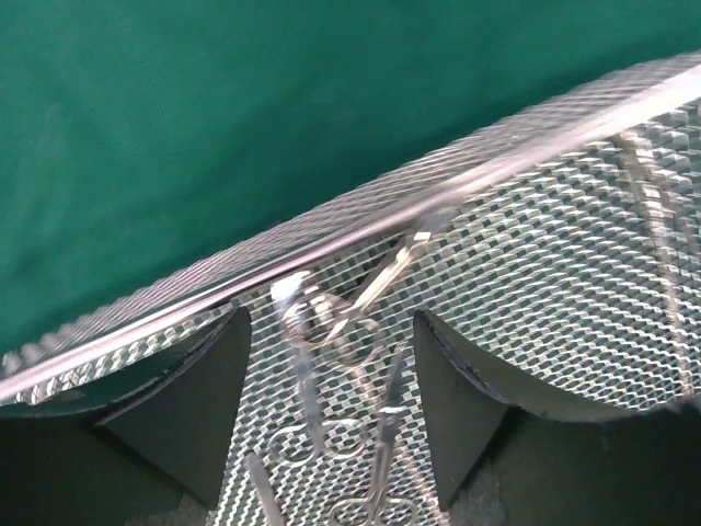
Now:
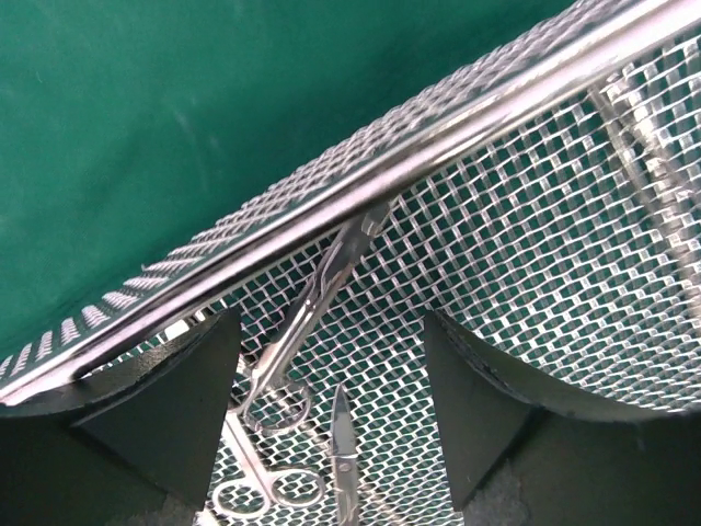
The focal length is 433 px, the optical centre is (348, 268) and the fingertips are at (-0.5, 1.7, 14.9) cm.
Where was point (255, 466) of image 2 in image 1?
[309, 418]
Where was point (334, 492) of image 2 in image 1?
[374, 446]
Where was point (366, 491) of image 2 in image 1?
[398, 448]
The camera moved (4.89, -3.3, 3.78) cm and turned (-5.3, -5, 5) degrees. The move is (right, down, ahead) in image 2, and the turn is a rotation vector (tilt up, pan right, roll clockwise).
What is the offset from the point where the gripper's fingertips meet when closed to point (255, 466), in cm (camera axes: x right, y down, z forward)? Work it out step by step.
Same point in image 1: (309, 418)
Lens distortion: small
Without the rotation = (309, 418) rotated by (5.3, 5, -5) degrees = (359, 375)
Shift in x = 359 - 255 = 104 px
Pixels from centre = 359 - 348 = 11 px
Depth = (focal length * move right - pixels from centre * move ahead) / shift = (433 * 4.89 - 11 * 3.78) / 104 = (2117.37 - 41.58) / 104 = 2075.79 / 104 = 20.0 cm
Right of the camera ≈ -4.3 cm
Down from the camera ≈ 9.3 cm
Offset = (right, down, depth) - fingertips = (-4.3, 9.3, 20.0) - (-0.5, 1.7, 14.9) = (-3.8, 7.6, 5.1) cm
Between the fingers? no
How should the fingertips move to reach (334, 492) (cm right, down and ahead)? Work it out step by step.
Same point in image 1: (374, 446)
Lens distortion: small
Without the rotation = (374, 446) rotated by (5.3, 5, -5) degrees = (424, 398)
Shift in y = 398 - 492 = -94 px
Pixels from centre = 398 - 268 = 130 px
Depth = (focal length * move down - pixels from centre * move ahead) / shift = (433 * (-3.3) - 130 * 3.78) / (-94) = (-1428.9 - 491.4) / (-94) = -1920.3 / (-94) = 20.4 cm
Right of the camera ≈ -0.6 cm
Down from the camera ≈ 10.7 cm
Offset = (right, down, depth) - fingertips = (-0.6, 10.7, 20.4) - (-0.5, 1.7, 14.9) = (-0.1, 9.0, 5.5) cm
Between the fingers? no
